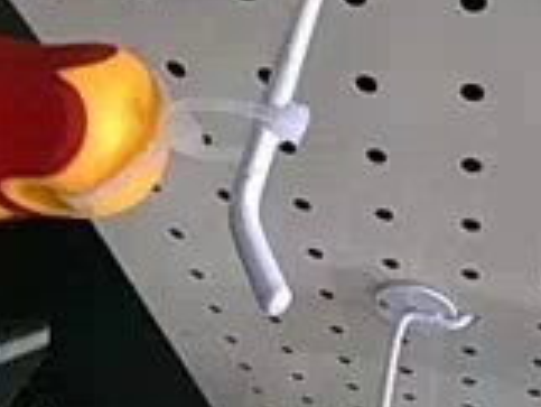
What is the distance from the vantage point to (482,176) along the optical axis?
21.4 centimetres

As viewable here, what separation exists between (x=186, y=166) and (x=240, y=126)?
0.034 metres

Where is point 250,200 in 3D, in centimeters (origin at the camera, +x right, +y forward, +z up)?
(-0.2, 10.1, 0.0)

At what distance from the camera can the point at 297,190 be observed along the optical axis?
249mm

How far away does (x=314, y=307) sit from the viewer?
31.0 centimetres

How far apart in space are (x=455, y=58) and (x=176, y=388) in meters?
0.454

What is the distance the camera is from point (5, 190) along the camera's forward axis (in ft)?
0.387

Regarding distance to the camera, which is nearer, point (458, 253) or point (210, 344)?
point (458, 253)

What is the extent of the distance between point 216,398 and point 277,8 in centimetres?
30.1

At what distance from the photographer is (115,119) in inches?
4.47

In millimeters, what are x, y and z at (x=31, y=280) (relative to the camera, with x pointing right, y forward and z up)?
(-166, 533, -55)

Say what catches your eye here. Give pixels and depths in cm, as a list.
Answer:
- white hook (253, 186): 10.3 cm

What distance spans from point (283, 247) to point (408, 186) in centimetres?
6.8

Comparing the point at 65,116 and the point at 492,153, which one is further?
the point at 492,153

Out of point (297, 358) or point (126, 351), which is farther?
point (126, 351)

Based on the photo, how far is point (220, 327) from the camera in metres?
0.355

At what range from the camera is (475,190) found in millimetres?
220

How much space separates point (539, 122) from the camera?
19.0 centimetres
